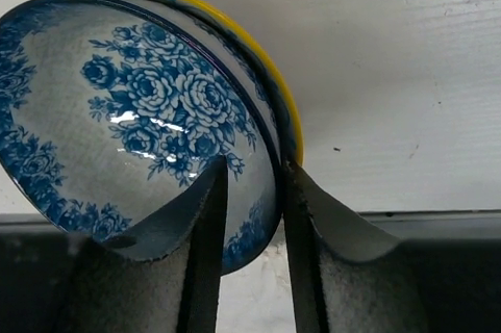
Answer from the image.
- Where is the blue-floral bowl at (110, 98) left-right relative to the gripper fingers, and how far?
- left: 59 mm
- From the tips of the fingers, how far forward along the approach axis is the blue-floral bowl at (110, 98)?
- about 27 mm
